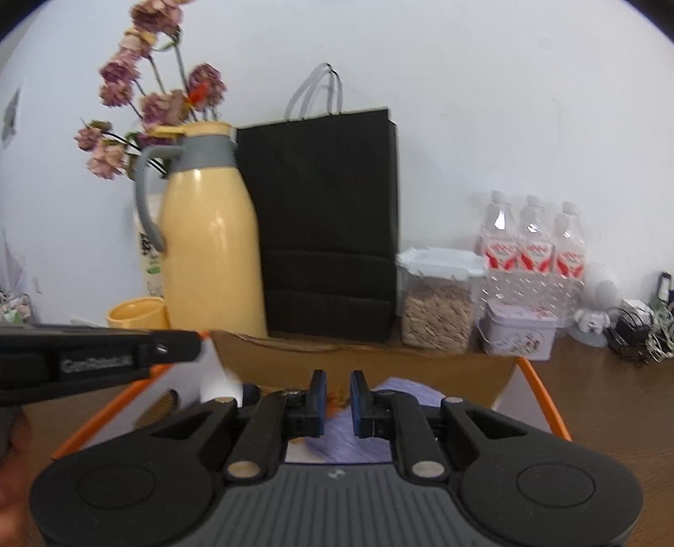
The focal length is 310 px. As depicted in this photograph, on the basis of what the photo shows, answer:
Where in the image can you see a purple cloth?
(420, 394)

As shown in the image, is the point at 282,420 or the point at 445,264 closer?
the point at 282,420

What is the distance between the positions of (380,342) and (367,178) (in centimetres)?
23.1

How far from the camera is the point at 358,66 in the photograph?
16.71 inches

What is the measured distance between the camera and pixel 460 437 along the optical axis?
0.07 metres

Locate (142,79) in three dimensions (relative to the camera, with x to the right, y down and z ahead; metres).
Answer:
(-0.496, -0.569, 0.523)

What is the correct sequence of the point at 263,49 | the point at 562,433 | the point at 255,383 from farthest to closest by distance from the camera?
the point at 263,49
the point at 255,383
the point at 562,433

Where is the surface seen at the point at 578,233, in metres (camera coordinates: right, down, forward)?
(0.384, -0.111, 0.382)

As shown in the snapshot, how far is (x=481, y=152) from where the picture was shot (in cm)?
42.4

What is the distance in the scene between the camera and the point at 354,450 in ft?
0.50

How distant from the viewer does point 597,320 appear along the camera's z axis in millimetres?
402

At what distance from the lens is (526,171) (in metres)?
0.41

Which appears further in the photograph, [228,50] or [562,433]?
[228,50]

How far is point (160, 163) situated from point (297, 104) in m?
0.27

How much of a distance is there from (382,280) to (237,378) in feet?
0.75

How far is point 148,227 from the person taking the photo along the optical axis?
0.985ft

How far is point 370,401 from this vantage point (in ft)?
0.33

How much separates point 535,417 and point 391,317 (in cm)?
26.9
